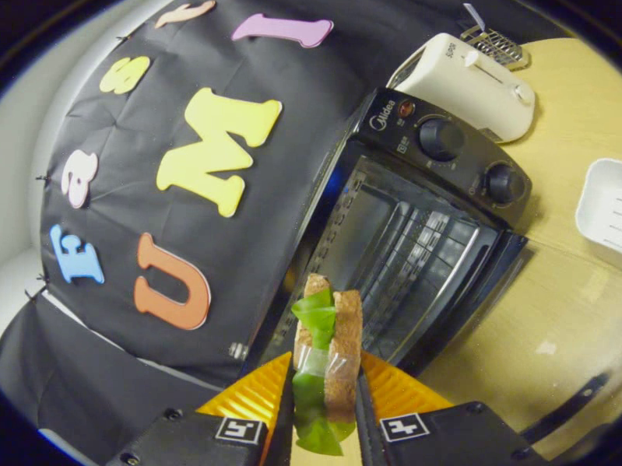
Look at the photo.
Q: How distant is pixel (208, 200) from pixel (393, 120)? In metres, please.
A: Approximately 0.599 m.
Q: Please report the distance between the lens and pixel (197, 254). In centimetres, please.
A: Maybe 66.9 cm.
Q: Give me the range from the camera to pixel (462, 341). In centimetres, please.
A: Pixel (462, 341) sits about 21.2 cm away.
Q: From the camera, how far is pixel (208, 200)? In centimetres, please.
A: Pixel (208, 200) sits about 64.8 cm away.
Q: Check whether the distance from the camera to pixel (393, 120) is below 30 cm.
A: yes
